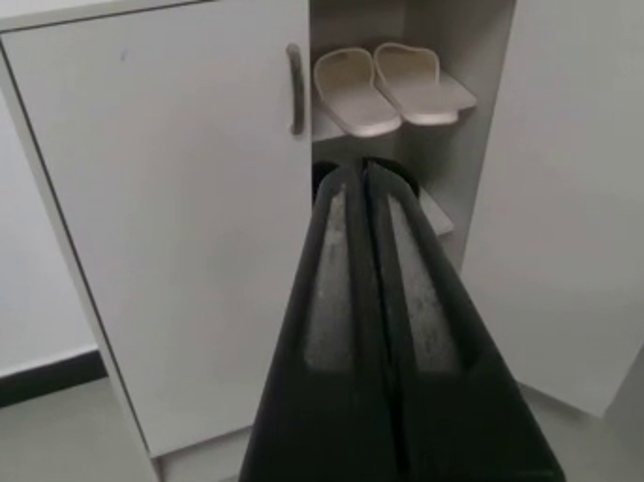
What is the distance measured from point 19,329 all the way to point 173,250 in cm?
51.7

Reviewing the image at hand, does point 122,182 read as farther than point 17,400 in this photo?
No

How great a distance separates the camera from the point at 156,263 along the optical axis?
614 millimetres

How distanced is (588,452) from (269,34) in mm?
903

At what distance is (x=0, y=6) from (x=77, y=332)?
2.313 feet

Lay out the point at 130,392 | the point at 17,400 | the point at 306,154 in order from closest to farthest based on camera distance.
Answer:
the point at 306,154 < the point at 130,392 < the point at 17,400

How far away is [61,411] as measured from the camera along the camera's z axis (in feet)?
3.470

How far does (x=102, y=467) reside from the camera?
1.000 meters

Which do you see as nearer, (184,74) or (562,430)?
(184,74)

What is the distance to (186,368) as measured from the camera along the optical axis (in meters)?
0.744

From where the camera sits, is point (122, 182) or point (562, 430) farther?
point (562, 430)

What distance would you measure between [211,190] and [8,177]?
0.382 metres

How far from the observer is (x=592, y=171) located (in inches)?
26.50

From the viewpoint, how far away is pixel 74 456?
3.312ft

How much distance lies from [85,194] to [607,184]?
0.535m

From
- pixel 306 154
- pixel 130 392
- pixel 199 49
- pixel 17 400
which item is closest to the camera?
pixel 199 49

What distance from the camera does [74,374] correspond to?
1076 millimetres

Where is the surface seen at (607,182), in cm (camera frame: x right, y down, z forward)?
(31.0, -6.3, 67.2)

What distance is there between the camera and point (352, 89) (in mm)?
729

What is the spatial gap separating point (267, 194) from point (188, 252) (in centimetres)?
9.9

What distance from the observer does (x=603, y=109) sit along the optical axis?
62.6 centimetres

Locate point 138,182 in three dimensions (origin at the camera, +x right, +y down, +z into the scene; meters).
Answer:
(-0.164, -0.052, 0.545)

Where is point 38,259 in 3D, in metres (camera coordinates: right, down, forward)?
(-0.421, 0.028, 0.910)
